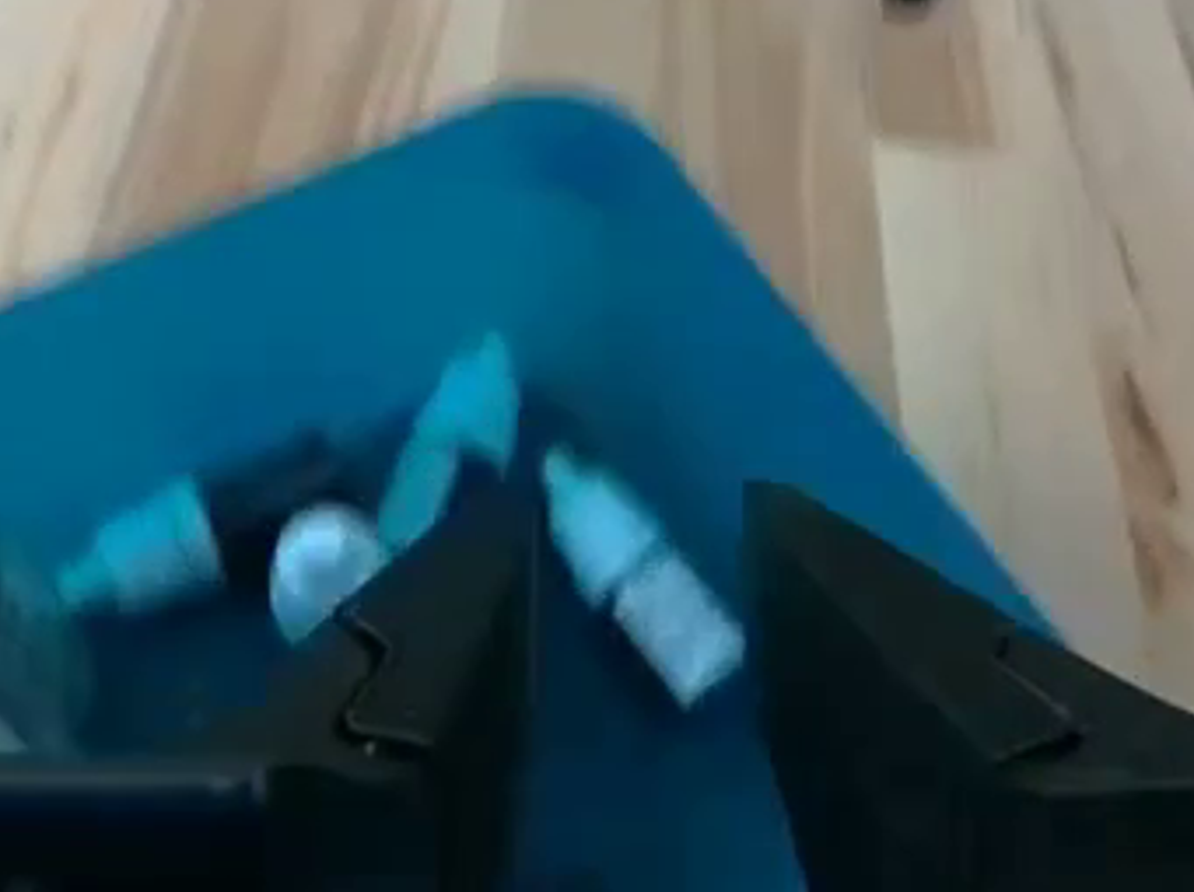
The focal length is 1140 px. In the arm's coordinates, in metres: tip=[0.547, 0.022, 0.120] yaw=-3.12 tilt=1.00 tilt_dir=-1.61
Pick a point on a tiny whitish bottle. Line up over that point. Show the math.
Tiny whitish bottle: pixel (635, 603)
Where the gripper would land: (566, 802)
Gap right in the image ≈ 0.010 m
Gap up in the image ≈ 0.025 m
Image right, in the arm's axes = (cos(yaw), sin(yaw)) = (cos(-3.12), sin(-3.12)) = (-1.000, -0.022)
Image up, in the arm's axes = (-sin(yaw), cos(yaw)) = (0.022, -1.000)
Move = gap right * image right + gap up * image up = 0.010 * (-1.000, -0.022) + 0.025 * (0.022, -1.000) = (-0.009, -0.025) m
New position = tip + move = (0.547, 0.022) + (-0.009, -0.025) = (0.538, -0.003) m
Distance to move = sqrt((-0.009)^2 + (-0.025)^2) = 0.027 m
Lined up before moving (within 0.02 m)? 0.027 >= 0.02, so no
